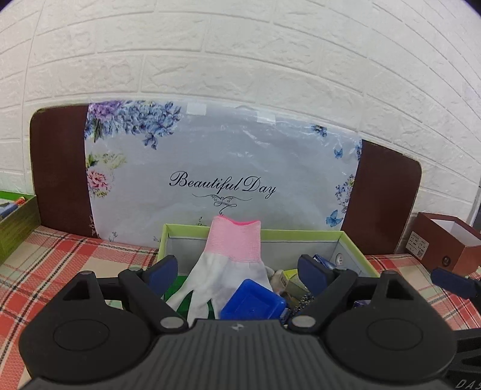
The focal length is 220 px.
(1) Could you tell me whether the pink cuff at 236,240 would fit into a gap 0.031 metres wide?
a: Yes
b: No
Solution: b
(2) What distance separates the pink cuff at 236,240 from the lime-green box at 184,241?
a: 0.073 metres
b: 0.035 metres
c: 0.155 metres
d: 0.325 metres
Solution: a
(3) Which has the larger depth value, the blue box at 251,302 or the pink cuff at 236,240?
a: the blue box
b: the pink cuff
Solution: b
